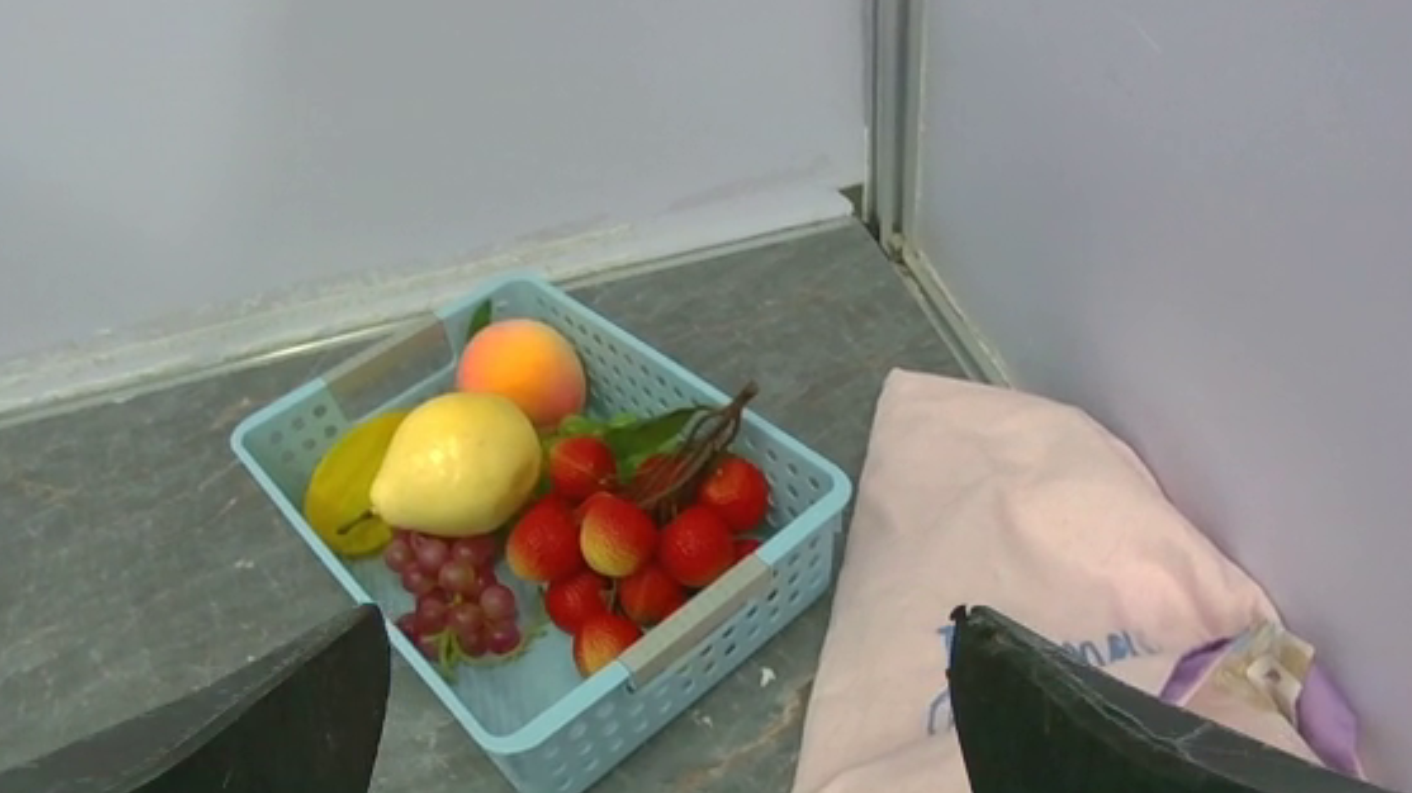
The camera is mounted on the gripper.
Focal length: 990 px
Query: Can you estimate how wide one of the strawberries actually is, in centimeters?
Result: About 3.8 centimetres.
Query: How far away from the viewer does the basket sit, in centimeters?
Result: Approximately 46.6 centimetres.
Query: What's the depth of the strawberries in this frame, in centimeters?
Result: The depth is 47.1 centimetres.
